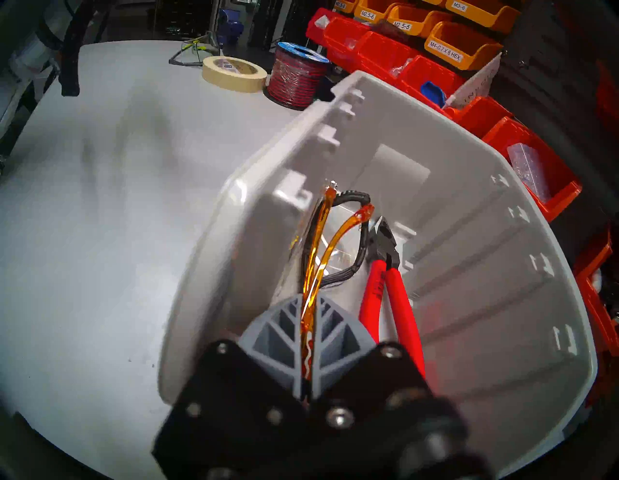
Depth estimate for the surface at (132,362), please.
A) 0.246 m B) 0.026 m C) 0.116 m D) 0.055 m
C

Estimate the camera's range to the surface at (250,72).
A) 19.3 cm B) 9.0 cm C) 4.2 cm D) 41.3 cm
D

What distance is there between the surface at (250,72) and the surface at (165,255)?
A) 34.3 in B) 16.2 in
B

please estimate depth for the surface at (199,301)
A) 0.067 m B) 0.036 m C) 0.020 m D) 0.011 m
A

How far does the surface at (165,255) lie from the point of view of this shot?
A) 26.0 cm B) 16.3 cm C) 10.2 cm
B

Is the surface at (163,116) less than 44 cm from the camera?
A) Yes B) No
A

